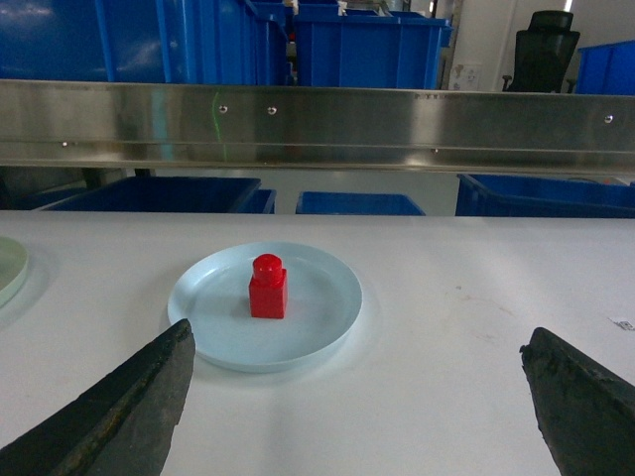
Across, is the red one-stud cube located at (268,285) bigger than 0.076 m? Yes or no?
no
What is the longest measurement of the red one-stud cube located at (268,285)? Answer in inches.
2.4
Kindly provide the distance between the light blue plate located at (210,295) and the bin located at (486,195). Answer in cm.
66.7
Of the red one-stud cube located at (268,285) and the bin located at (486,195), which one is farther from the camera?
bin
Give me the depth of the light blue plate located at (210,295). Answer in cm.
40.1
